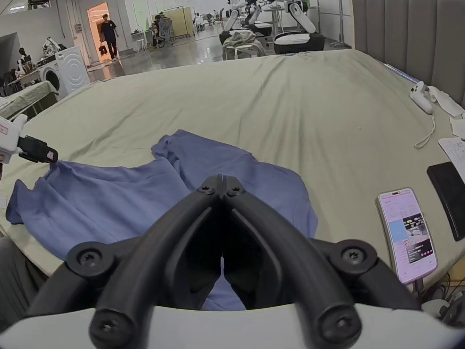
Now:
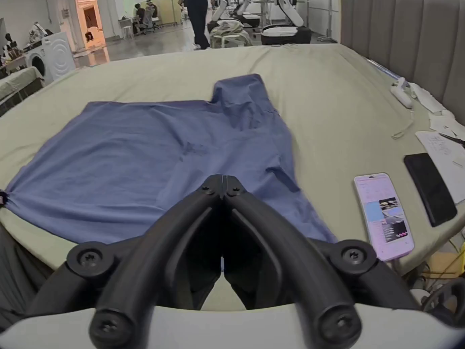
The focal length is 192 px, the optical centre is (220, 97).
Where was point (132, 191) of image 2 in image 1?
[144, 208]
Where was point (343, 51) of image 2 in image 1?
[358, 57]
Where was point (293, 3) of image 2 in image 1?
[304, 10]
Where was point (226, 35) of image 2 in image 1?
[239, 45]
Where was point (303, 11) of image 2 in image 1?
[314, 17]
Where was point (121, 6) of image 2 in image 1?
[133, 20]
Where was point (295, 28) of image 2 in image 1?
[308, 35]
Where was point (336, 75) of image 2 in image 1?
[353, 81]
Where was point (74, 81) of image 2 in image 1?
[88, 94]
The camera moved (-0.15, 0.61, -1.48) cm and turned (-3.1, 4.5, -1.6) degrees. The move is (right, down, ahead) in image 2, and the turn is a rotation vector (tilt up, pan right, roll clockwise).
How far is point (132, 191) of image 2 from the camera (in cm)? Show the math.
Match in image 1: (144, 208)
Lens distortion: too large to triangulate
Depth ≈ 27.7 cm
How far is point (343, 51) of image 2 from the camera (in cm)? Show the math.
Match in image 1: (358, 57)
Lens distortion: too large to triangulate
Depth ≈ 87.1 cm
